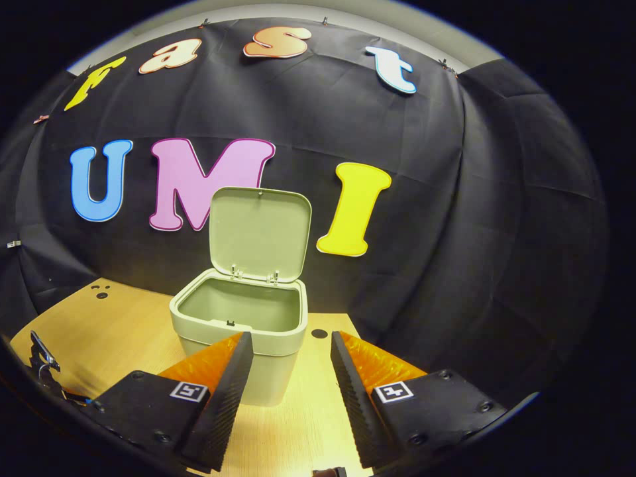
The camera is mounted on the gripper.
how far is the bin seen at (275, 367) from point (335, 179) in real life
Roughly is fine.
~50 cm
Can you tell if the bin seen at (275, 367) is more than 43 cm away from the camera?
no
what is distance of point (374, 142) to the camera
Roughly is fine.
About 53 cm from the camera.
